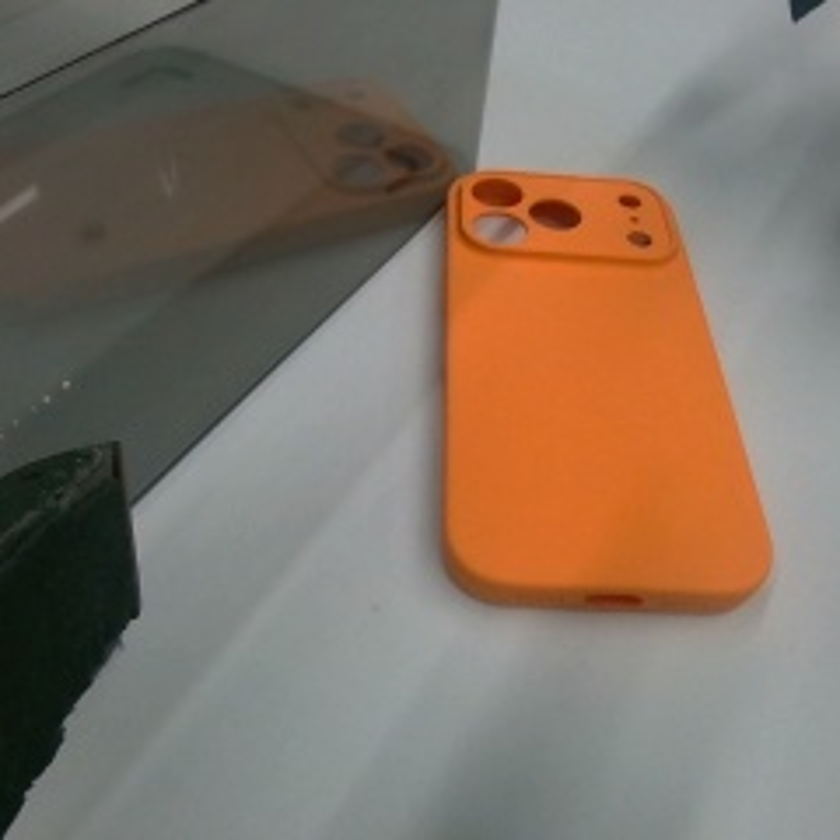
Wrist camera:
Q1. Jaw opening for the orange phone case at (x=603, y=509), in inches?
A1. ~2.9 inches

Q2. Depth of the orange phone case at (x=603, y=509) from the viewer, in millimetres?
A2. ~175 millimetres

